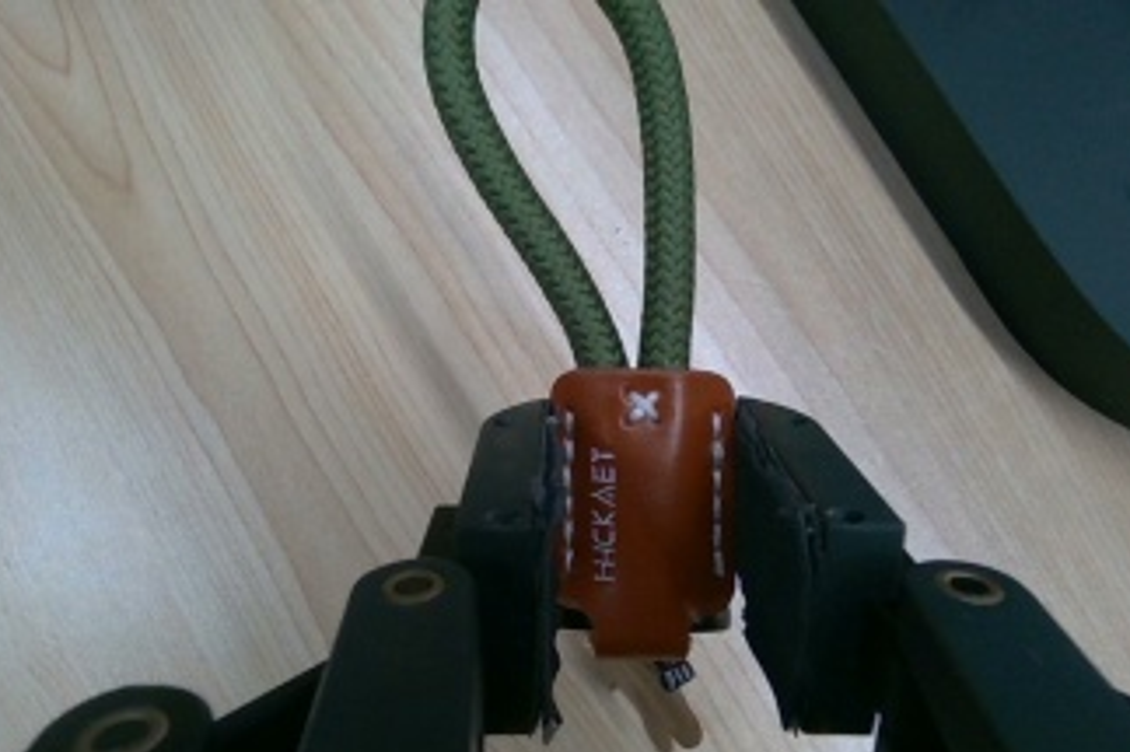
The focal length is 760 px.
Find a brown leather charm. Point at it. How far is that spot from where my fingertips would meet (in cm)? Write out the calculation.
Where the fingertips would meet: pixel (639, 463), depth ≈ 11.2 cm
Brown leather charm: pixel (645, 421), depth ≈ 9.1 cm
Forward = object depth - fingertip depth = 9.1 - 11.2 = -2.1 cm
Right of the fingertips ≈ -0.1 cm
Down from the fingertips ≈ -0.6 cm
Total distance = √(forward² + right² + down²) = √((-2.1)² + (-0.1)² + (-0.6)²) = 2.2 cm
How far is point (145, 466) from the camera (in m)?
0.19
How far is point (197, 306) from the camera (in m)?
0.20
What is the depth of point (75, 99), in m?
0.21
